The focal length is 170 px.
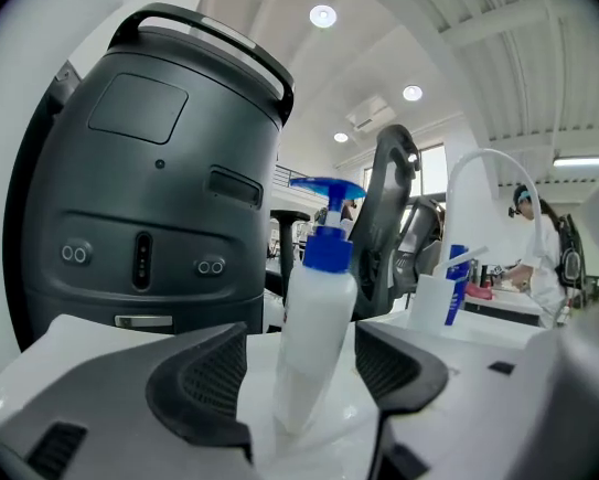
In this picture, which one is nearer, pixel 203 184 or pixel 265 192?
pixel 203 184

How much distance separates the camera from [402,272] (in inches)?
40.44

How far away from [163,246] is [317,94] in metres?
6.135

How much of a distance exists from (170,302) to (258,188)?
0.292 meters

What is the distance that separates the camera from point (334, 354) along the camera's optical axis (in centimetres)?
7.5

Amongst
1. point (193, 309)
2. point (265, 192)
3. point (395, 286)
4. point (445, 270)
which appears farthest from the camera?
point (395, 286)

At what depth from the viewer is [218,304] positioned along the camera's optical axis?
12.01 inches

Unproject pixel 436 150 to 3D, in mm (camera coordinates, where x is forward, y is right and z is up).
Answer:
(4034, 4360, 2901)

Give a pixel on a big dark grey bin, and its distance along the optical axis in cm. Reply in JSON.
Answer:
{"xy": [162, 179], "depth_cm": 22.2}

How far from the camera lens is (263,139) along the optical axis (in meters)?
0.364

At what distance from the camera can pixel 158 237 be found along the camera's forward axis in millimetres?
227

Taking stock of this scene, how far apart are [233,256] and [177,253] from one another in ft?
0.355

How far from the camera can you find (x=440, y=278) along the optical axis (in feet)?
0.630

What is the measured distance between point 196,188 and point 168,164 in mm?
63

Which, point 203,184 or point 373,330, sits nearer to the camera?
point 373,330

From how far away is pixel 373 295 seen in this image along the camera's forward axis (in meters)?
0.576

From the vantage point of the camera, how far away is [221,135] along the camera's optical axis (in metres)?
0.282

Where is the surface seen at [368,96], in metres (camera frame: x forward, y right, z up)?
(3.819, 2.026, 4.287)
